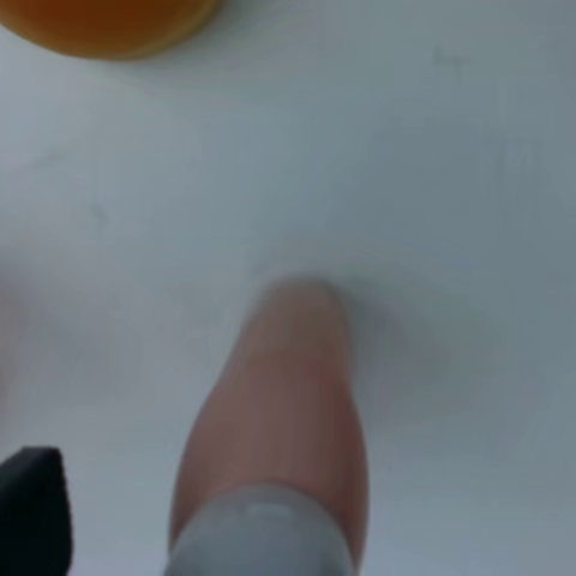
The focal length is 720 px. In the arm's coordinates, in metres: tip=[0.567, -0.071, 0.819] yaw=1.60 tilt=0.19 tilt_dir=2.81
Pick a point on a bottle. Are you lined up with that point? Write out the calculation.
Bottle: at (270, 498)
Going straight down, the gripper lands at: (342, 478)
Gap right in the image ≈ -0.012 m
Gap up in the image ≈ 0.003 m
Image right, in the arm's axes = (cos(yaw), sin(yaw)) = (cos(1.60), sin(1.60)) = (-0.029, 1.000)
Image up, in the arm's axes = (-sin(yaw), cos(yaw)) = (-1.000, -0.029)
Move = gap right × image right + gap up × image up = -0.012 × (-0.029, 1.000) + 0.003 × (-1.000, -0.029) = (-0.003, -0.012) m
Target = tip + move = (0.567, -0.071) + (-0.003, -0.012) = (0.564, -0.083) m
Distance to move = √((-0.003)² + (-0.012)²) = 0.012 m
Lined up (within 0.02 m)? 0.012 < 0.02, so yes
